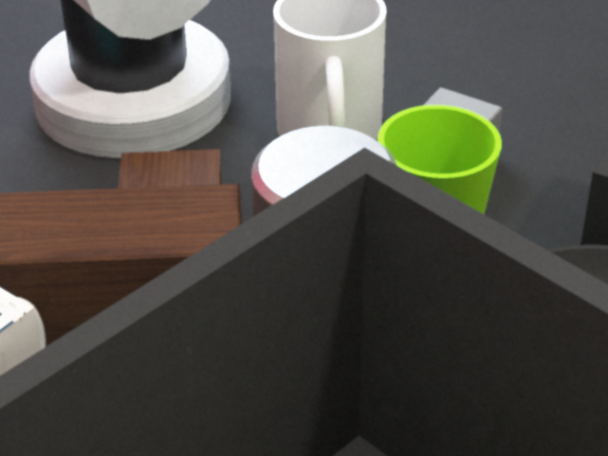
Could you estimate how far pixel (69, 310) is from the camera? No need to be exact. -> That's 26 in.
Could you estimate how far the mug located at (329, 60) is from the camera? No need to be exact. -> That's 32 in.
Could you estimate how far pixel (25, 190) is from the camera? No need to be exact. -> That's 33 in.
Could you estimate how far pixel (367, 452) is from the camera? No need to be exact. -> That's 26 in.
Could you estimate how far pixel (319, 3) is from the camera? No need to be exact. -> That's 34 in.
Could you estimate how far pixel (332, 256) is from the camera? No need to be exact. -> That's 22 in.
